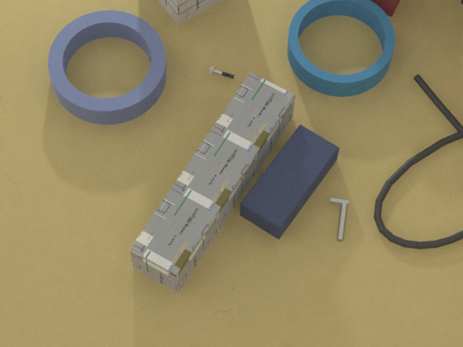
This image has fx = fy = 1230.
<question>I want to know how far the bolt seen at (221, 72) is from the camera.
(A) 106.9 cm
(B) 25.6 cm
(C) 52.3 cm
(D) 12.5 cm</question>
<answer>A</answer>
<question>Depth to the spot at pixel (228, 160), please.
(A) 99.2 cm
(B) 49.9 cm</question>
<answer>A</answer>
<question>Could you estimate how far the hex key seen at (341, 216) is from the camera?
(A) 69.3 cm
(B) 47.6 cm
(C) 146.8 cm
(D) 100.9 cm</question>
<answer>D</answer>
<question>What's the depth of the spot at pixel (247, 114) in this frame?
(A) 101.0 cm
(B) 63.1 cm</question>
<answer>A</answer>
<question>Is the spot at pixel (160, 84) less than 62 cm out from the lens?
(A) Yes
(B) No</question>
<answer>B</answer>
